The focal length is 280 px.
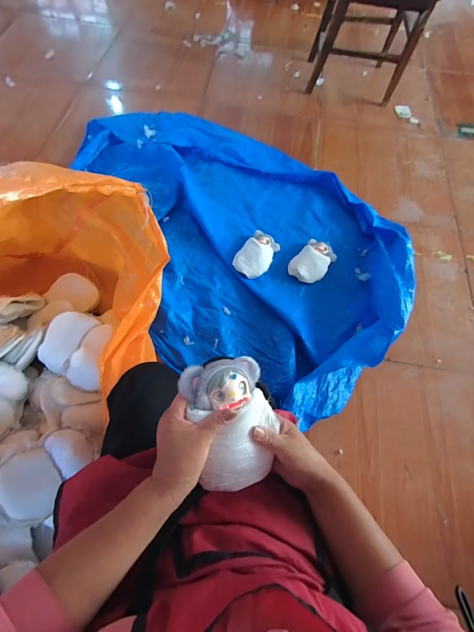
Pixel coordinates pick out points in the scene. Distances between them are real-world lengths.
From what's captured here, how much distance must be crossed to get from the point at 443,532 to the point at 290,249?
37.63 inches

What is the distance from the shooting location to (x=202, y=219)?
102.9cm

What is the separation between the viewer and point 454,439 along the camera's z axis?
818 mm

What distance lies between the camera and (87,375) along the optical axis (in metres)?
0.706

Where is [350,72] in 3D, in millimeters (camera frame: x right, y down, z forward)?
(602, -1293, 1474)

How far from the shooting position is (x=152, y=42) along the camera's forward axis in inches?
62.74

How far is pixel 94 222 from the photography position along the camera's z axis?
678 mm

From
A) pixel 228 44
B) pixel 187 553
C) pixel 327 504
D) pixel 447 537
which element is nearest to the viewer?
pixel 187 553

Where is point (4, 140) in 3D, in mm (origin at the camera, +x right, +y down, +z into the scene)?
(-1059, -798, 1265)

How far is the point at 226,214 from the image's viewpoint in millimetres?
1080

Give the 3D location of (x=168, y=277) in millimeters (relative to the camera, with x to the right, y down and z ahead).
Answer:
(-242, -137, 981)

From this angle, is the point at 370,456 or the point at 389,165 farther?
the point at 389,165

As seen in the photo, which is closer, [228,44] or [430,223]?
[430,223]

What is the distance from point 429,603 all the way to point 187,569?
0.902ft

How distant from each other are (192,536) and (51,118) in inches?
68.96

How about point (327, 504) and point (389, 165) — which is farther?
point (389, 165)

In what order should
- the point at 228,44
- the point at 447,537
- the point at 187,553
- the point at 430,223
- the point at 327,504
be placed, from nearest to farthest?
1. the point at 187,553
2. the point at 327,504
3. the point at 447,537
4. the point at 430,223
5. the point at 228,44

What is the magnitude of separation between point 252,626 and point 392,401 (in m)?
0.787

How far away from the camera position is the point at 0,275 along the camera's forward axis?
886 mm

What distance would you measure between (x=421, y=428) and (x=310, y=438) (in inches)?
13.20

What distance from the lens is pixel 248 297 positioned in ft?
3.159

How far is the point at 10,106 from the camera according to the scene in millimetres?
1357

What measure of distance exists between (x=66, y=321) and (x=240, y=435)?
0.618 meters
